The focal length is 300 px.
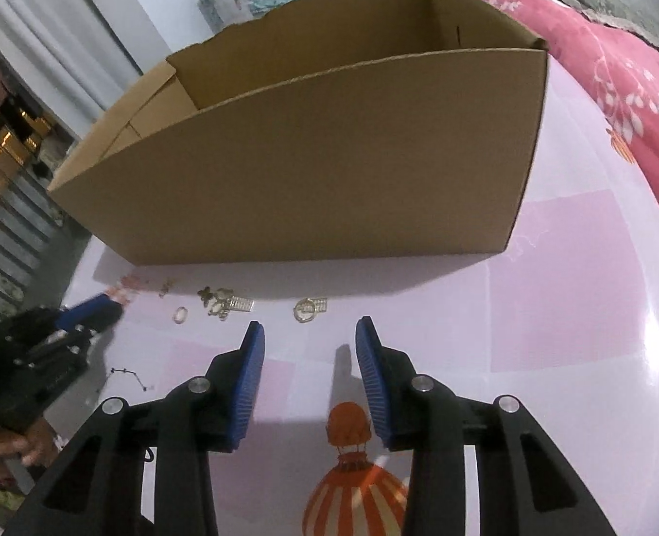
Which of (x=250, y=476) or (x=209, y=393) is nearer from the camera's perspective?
(x=209, y=393)

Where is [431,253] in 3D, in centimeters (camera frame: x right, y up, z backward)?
(5.6, 0.7, -15.7)

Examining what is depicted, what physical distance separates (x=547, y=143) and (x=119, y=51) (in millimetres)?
1978

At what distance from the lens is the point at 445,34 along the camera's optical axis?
0.548ft

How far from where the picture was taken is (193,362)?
0.562 feet

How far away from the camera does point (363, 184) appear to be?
0.12 metres

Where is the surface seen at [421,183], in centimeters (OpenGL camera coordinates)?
(3.6, 3.3, -11.0)

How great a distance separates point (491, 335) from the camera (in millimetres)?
129

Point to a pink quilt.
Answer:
[626, 79]

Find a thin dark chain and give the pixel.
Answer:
(129, 371)

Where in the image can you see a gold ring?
(305, 312)

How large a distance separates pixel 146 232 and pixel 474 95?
19.8 cm

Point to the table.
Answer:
(578, 275)

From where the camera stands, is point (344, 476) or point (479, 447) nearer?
point (479, 447)

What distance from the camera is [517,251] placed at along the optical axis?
0.468ft

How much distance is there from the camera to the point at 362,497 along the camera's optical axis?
109 mm

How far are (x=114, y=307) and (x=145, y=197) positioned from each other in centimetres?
12.8

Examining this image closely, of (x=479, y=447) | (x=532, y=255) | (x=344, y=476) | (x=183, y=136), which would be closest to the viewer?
(x=479, y=447)

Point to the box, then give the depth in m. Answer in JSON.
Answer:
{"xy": [311, 167], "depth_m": 0.109}

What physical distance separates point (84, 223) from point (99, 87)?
1.39 m

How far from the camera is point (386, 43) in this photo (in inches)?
8.82

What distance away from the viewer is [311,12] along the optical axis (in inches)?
8.00
